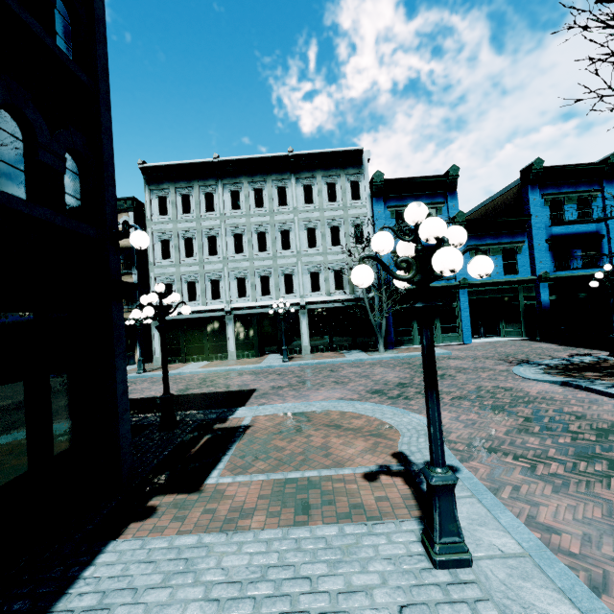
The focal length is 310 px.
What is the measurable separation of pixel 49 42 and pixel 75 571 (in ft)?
22.0

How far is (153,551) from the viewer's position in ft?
11.7

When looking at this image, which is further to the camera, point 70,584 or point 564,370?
point 564,370

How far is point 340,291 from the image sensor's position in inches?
817

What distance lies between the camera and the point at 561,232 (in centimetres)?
2033

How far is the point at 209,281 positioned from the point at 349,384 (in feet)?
43.4

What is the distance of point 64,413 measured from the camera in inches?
177

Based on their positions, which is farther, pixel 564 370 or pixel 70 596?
pixel 564 370

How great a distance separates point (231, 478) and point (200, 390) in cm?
808

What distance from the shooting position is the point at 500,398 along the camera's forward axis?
8594mm

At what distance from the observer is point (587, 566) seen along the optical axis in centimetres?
309

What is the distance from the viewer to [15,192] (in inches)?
152

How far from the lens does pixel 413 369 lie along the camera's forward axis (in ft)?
44.2

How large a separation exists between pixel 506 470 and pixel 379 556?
298cm

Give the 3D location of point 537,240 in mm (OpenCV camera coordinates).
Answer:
(15102, -4364, 20094)

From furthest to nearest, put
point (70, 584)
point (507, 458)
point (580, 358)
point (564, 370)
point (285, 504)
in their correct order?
point (580, 358) → point (564, 370) → point (507, 458) → point (285, 504) → point (70, 584)

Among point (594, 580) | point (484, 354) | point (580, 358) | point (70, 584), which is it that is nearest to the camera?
point (594, 580)

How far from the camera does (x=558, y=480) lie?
4574 mm

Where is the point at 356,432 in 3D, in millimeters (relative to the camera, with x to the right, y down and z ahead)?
(1100, 2786, 6832)

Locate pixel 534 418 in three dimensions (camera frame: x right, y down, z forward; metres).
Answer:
(5.18, 2.54, 6.98)

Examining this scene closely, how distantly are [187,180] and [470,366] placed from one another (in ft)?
67.0

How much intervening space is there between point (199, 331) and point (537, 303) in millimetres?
22627

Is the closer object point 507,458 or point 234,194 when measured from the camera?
point 507,458
